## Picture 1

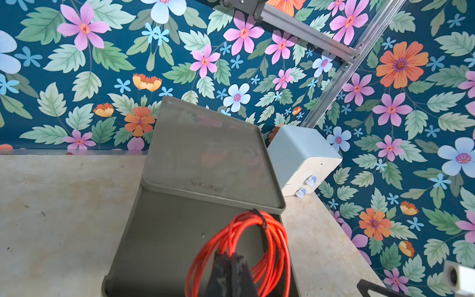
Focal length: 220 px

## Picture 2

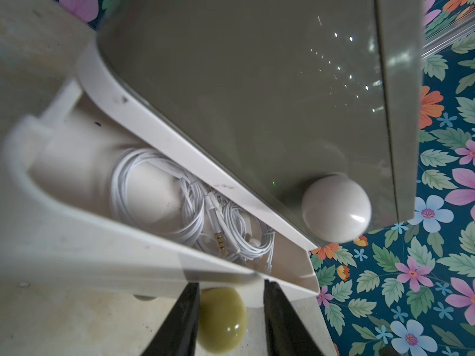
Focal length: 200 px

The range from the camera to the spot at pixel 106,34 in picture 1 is 393 millimetres.
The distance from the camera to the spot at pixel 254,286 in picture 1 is 74 millimetres.
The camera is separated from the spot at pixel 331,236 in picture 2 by 89 millimetres.
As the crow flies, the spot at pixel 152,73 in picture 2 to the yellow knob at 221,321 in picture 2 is 86 millimetres.
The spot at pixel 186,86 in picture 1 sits 531 millimetres from the camera.
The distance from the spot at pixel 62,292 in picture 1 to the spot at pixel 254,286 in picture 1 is 381 millimetres.
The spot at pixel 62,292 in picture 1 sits 308 millimetres from the camera.
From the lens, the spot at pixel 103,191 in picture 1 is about 443 millimetres away.
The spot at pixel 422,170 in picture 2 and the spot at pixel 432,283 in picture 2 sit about 274 millimetres from each other.
